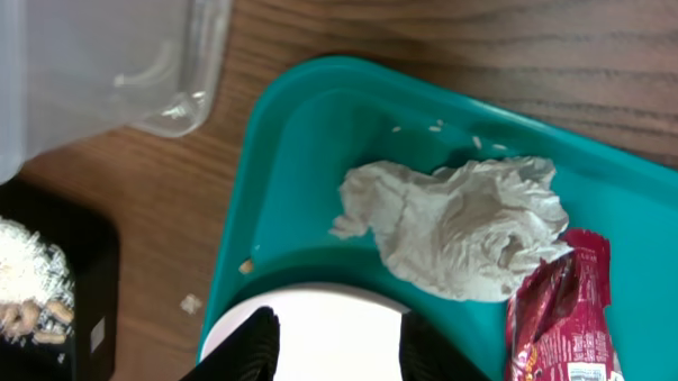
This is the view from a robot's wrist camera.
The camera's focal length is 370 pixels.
Which way must the teal tray at (333, 106) move to reach the red snack wrapper, left or right?

right

In the image, to move the teal tray at (333, 106) to the red snack wrapper, is the direction down or up?

down

